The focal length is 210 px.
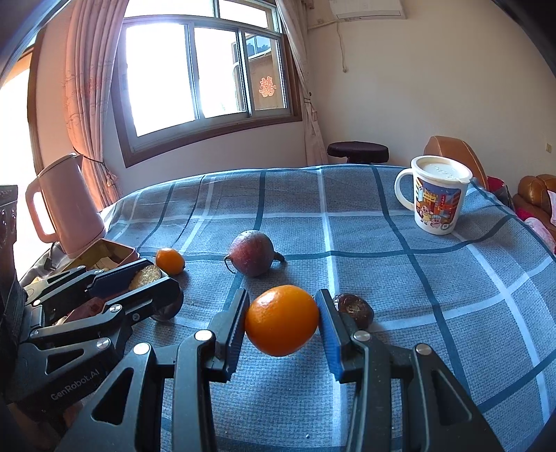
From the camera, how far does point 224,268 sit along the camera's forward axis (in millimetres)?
257

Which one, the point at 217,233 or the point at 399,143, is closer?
the point at 217,233

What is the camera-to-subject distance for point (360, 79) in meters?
1.715

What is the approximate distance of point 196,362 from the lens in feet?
0.205

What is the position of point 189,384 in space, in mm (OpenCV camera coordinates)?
(-29, 46, 52)

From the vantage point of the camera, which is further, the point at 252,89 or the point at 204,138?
the point at 252,89

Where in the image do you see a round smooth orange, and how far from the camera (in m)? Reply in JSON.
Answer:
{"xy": [281, 320], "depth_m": 0.096}

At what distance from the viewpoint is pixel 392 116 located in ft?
5.757

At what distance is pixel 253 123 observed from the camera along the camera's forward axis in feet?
5.319

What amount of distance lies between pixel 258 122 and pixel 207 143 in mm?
567

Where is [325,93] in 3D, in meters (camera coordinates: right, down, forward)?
(0.528, -1.705, 2.034)

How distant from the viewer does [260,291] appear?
0.220 m

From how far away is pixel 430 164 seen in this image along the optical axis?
25.7 cm

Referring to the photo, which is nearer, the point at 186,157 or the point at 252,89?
the point at 186,157

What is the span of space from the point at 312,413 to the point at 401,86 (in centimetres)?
251.2

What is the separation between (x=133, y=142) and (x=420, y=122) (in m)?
2.483

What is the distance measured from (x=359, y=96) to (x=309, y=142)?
0.813 metres

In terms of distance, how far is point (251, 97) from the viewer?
62.07 inches
